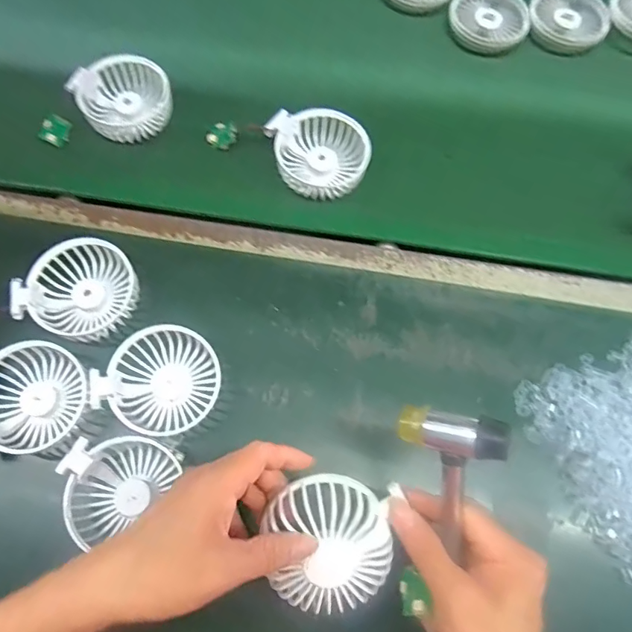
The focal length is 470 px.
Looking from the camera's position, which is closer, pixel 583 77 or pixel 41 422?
pixel 41 422

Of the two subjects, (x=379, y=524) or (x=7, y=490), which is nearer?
(x=379, y=524)

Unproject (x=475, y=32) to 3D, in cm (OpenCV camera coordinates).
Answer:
(17.9, -31.9, 57.8)

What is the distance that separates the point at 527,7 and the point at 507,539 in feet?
1.894

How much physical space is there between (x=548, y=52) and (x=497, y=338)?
356mm

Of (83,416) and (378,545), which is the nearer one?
(378,545)

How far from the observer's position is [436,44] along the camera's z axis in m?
0.575

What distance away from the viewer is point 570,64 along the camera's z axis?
1.847 ft

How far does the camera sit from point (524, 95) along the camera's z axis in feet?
1.832

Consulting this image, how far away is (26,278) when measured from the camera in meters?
0.393

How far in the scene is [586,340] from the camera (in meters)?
0.435

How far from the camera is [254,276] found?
43.6 centimetres

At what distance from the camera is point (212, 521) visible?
0.247 metres

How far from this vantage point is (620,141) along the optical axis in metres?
0.530

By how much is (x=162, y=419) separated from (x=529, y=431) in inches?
12.16

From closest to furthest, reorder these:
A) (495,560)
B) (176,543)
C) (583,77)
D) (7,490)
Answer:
(176,543)
(495,560)
(7,490)
(583,77)

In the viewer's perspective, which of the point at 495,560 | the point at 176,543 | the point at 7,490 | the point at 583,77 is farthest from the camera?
the point at 583,77

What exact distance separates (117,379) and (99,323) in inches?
2.37

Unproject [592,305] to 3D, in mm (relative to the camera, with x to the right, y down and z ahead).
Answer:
(251, -7, 452)

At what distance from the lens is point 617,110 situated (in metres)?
0.536

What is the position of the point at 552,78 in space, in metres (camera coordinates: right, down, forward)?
(0.256, -0.256, 0.557)

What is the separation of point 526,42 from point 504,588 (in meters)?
0.571

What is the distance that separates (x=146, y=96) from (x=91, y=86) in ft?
0.201
